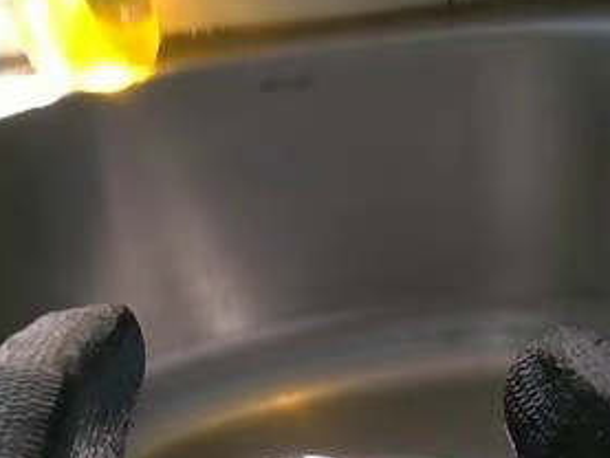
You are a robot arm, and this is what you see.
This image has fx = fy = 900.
Seen from the camera, point 371,84 lies at a depth of 49.2 cm.
Point 604,172 and point 124,1 sit about 26.7 cm from each other.
Straight-line distance, point 423,324 to point 302,3: 20.2 cm.
In camera coordinates, point 302,3 has a depth of 52.9 cm.
Point 423,324 appears at a camera distance of 53.6 cm.
Comparing point 113,355 with point 49,258, the object at greater depth is point 49,258.
